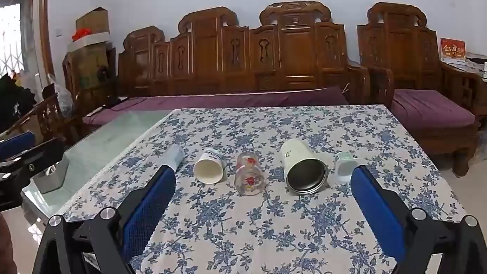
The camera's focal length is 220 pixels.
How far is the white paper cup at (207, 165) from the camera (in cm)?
51.3
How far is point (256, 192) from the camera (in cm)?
45.8
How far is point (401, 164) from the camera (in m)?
0.474
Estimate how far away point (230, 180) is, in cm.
50.3
